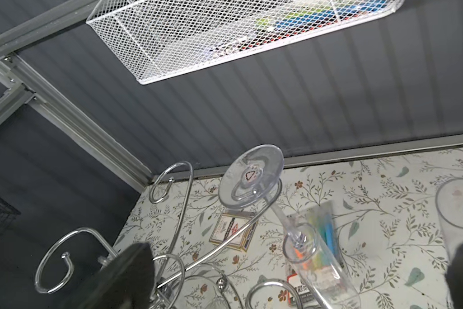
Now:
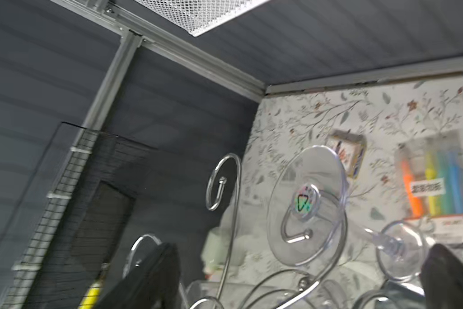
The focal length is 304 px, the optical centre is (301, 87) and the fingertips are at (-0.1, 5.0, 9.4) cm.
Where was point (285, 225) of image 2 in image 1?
[236, 192]
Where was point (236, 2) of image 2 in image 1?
[202, 59]
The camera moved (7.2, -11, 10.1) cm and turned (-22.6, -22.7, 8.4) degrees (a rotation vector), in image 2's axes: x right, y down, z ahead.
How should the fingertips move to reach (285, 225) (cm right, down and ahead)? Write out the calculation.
In image 1: (236, 192)
Lens distortion: small
Without the rotation = (236, 192) rotated by (22.6, 22.7, -8.4) degrees = (366, 66)
Disparity in y = 66 - 225 = -159 px
Pixels from centre = 66 - 87 = -21 px
Depth = (focal length * move down - pixels from centre * move ahead) / disparity = (304 * (-11) - (-21) * 10.1) / (-159) = (-3344 - (-212.1)) / (-159) = -3131.9 / (-159) = 19.7 cm
Right of the camera ~ -1.0 cm
Down from the camera ~ 8.4 cm
From the fingertips = (right, down, depth) - fingertips = (-1.0, 8.4, 19.7) - (-0.1, 5.0, 9.4) = (-0.9, 3.4, 10.3) cm
Would closing now pinch that exact spot? no
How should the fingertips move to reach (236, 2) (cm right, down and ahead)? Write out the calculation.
In image 1: (202, 59)
Lens distortion: small
Without the rotation = (202, 59) rotated by (22.6, 22.7, -8.4) degrees = (310, -62)
Disparity in x = 310 - 236 = 74 px
Pixels from centre = 310 - 301 = 9 px
Depth = (focal length * move right - pixels from centre * move ahead) / disparity = (304 * 7.2 - 9 * 10.1) / 74 = (2188.8 - 90.9) / 74 = 2097.9 / 74 = 28.4 cm
Right of the camera ~ -6.0 cm
Down from the camera ~ -7.4 cm
From the fingertips = (right, down, depth) - fingertips = (-6.0, -7.4, 28.4) - (-0.1, 5.0, 9.4) = (-5.9, -12.4, 19.0) cm
Would closing now pinch that exact spot? no
